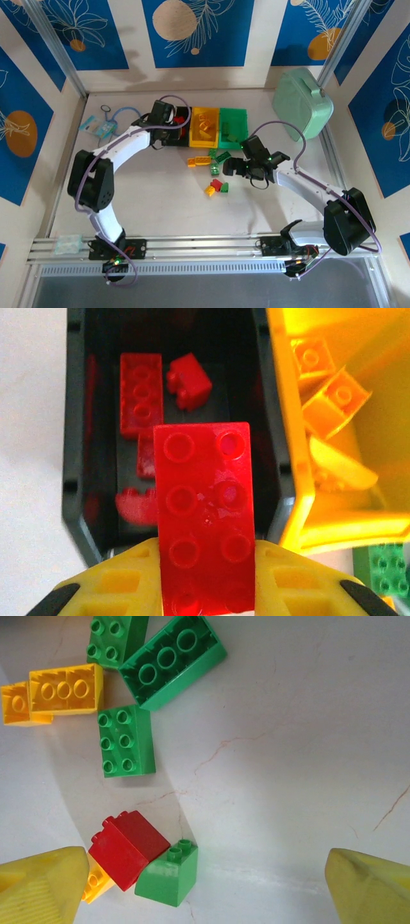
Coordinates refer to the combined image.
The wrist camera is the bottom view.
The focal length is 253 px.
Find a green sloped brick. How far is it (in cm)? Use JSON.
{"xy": [167, 872], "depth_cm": 15.4}
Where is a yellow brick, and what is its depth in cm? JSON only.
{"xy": [64, 690], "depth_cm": 18.5}
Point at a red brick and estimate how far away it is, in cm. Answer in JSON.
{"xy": [128, 847], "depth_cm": 16.2}
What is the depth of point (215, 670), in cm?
16.7
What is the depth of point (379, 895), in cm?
6.7
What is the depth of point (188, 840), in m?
0.179
